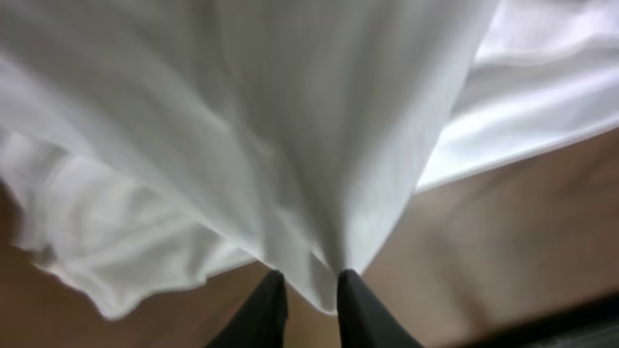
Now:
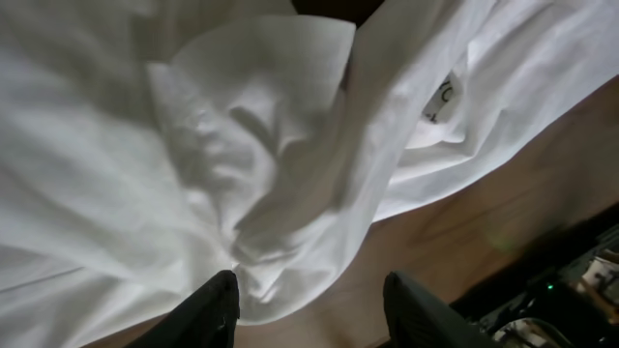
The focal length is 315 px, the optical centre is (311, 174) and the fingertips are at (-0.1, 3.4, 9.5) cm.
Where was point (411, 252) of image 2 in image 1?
[565, 204]
